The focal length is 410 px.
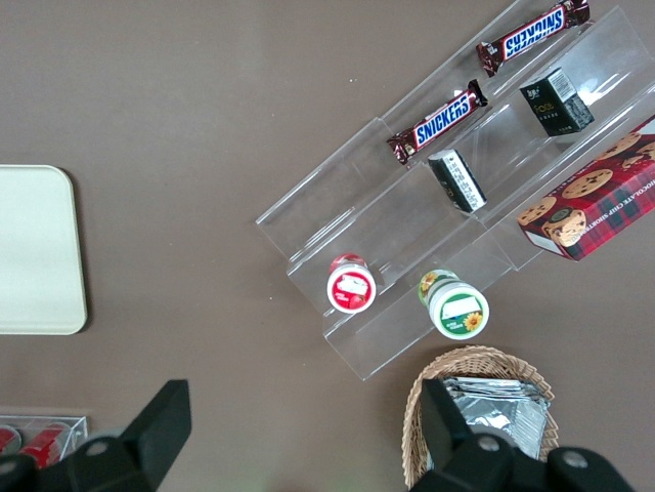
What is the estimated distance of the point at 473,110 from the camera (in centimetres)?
50.0

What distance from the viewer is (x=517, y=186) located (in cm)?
55.9

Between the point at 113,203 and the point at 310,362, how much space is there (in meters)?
0.369

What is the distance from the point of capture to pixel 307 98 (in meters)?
0.553

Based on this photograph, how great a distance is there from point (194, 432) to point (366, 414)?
285mm

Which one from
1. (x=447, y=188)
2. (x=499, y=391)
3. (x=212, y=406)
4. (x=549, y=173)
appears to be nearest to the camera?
(x=447, y=188)

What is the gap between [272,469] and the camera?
65.9 centimetres

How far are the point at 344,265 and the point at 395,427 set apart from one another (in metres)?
0.368

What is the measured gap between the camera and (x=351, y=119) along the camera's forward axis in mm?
560

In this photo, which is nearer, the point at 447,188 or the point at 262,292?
the point at 447,188

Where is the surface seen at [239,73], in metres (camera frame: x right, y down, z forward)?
(-0.125, -0.227, 0.545)

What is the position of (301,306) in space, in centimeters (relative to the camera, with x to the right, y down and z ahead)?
(-4.9, 9.7, 61.3)

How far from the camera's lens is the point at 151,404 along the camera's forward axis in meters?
0.119

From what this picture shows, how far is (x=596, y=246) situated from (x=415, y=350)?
0.338 m

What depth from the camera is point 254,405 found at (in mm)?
640

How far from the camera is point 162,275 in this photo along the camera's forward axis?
598mm

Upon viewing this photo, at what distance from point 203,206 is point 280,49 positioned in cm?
23.8

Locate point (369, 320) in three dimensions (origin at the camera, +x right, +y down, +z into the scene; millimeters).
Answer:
(52, 112, 586)

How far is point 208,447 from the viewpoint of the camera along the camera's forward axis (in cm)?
65.0

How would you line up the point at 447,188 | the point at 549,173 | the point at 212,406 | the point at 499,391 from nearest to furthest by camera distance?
the point at 447,188, the point at 549,173, the point at 499,391, the point at 212,406

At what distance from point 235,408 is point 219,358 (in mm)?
87

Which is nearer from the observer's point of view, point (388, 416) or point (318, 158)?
point (318, 158)
